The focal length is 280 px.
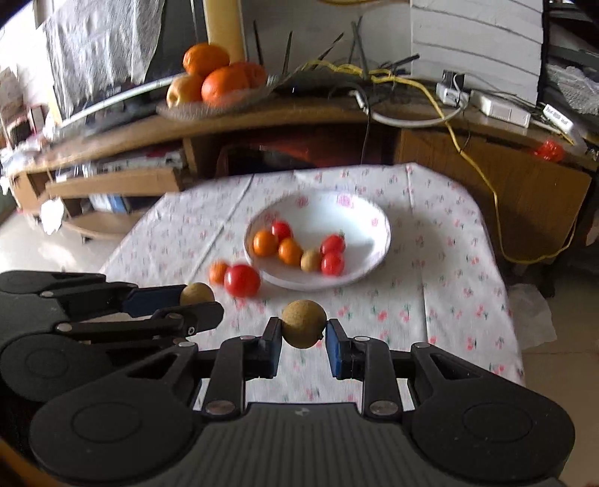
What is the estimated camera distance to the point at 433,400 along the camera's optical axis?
0.056m

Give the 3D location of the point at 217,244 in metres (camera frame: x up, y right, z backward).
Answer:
(0.024, -0.124, -0.399)

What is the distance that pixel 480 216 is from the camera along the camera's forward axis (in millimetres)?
367

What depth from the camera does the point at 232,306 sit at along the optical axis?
318mm

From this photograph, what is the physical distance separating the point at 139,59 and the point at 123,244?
549mm

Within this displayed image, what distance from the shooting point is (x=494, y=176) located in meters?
0.398

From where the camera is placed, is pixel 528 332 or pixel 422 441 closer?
pixel 422 441

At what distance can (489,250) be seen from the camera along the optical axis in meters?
0.319

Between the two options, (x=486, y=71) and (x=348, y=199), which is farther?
(x=486, y=71)

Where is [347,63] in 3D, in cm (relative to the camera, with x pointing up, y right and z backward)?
(48.6, 11.5, -56.1)

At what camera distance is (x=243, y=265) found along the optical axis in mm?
309

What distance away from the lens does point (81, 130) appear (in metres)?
0.810

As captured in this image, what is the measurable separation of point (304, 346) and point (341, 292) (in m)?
0.182

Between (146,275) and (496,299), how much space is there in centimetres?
47.0

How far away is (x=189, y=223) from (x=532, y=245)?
2.259 feet

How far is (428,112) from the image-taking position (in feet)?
1.280

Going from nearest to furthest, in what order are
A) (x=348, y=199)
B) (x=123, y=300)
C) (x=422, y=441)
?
(x=422, y=441)
(x=123, y=300)
(x=348, y=199)

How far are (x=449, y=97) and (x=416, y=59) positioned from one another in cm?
20.9

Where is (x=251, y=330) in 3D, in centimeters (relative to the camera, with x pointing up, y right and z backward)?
(-7.6, -5.5, -29.3)

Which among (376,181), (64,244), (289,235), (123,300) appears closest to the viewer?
(123,300)

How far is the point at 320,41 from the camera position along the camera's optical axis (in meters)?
0.603

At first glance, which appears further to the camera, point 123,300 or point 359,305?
point 359,305

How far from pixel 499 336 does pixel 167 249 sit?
466mm
